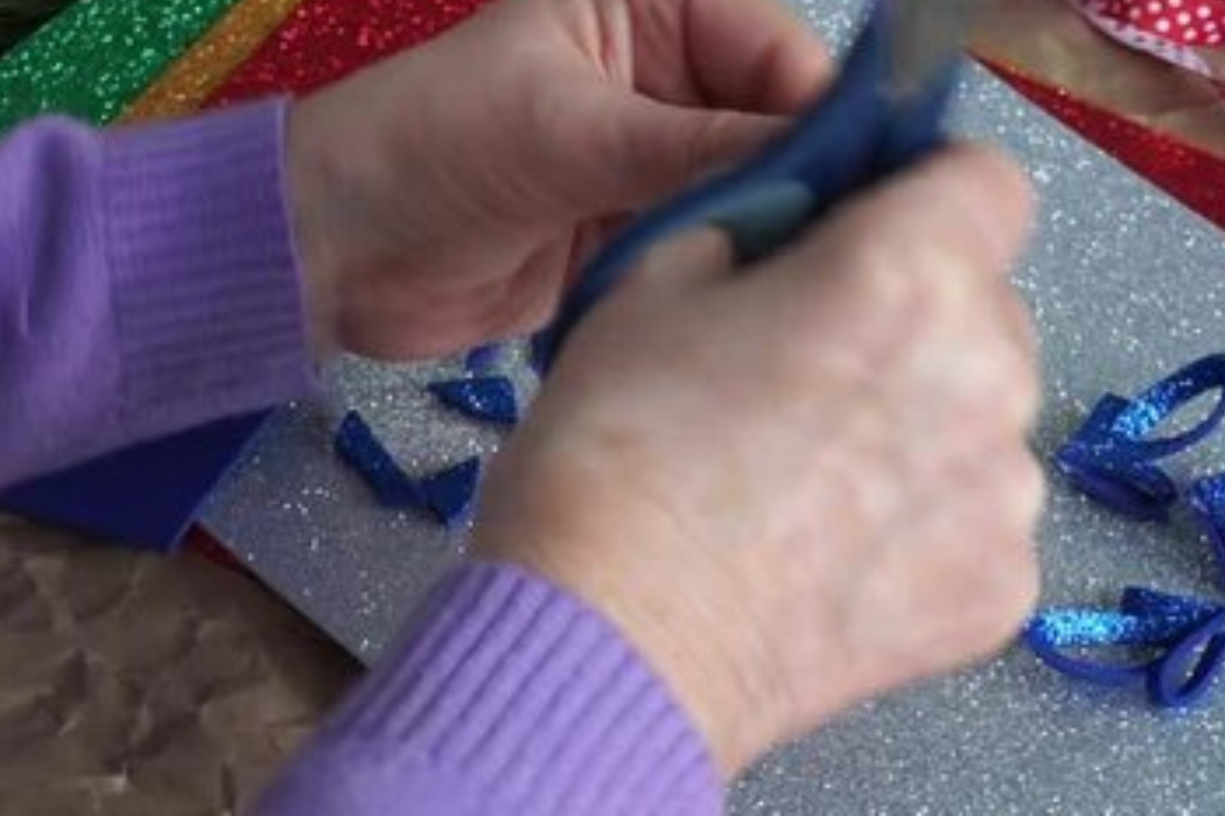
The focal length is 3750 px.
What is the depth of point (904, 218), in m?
0.829
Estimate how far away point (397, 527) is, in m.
1.021
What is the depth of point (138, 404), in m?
0.996
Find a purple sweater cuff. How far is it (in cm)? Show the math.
Pixel: (204, 264)
Opposite edges: (194, 120), (215, 411)
Span in the image = √((215 - 194)² + (411 - 120)²) = 292 px
True span ≈ 7.7 cm
Distance = focal length · true span / span in the image = 3750 · 7.7 / 292 = 98.9 cm
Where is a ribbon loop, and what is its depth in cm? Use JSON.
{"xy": [1149, 632], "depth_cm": 98.0}
